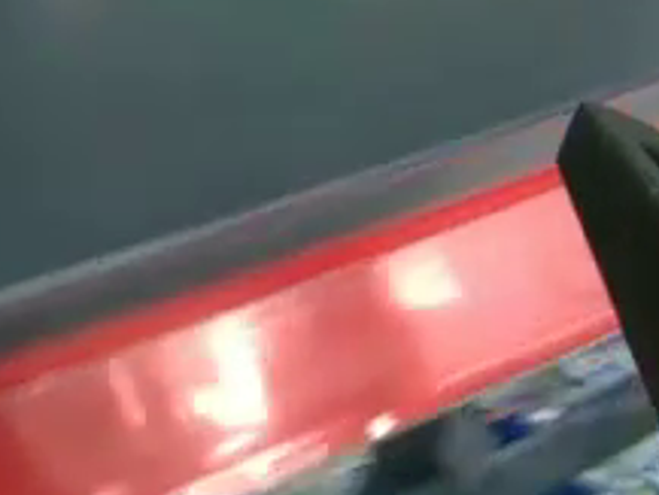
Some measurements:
**Question:** Is the surface at (274, 393) in front of the surface at (311, 7), as seen from the camera? (yes/no)
**Answer:** yes

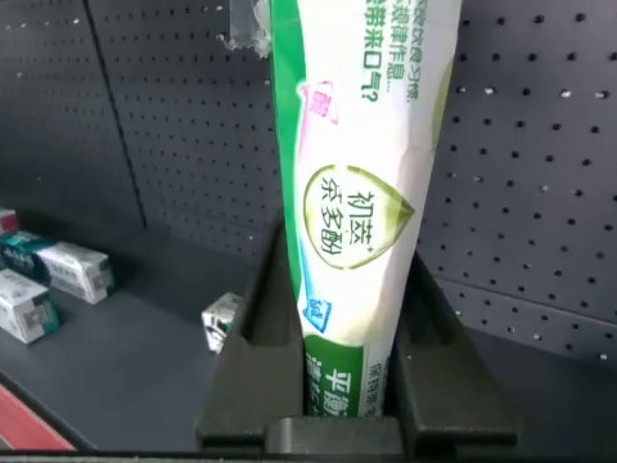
**Question:** Is the surface at (572, 409) in front of the surface at (49, 25), as seen from the camera? (yes/no)
**Answer:** yes

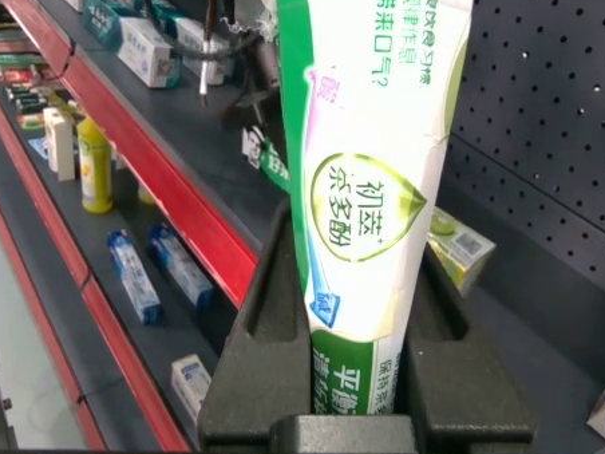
**Question:** Is the surface at (150, 105) in front of the surface at (588, 139), as seen from the camera? (yes/no)
**Answer:** no

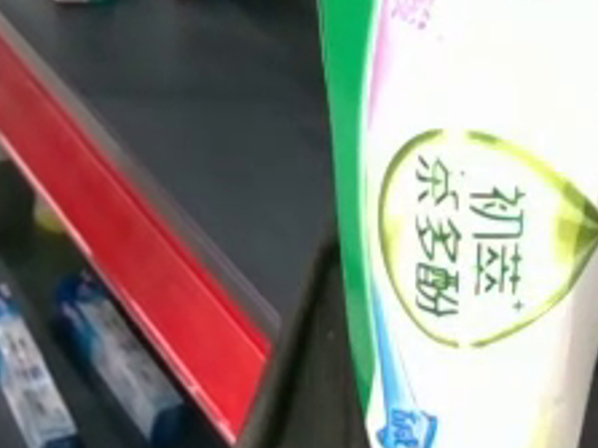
**Question:** Is the surface at (17, 248) in front of the surface at (178, 285), as seen from the camera? (yes/no)
**Answer:** no

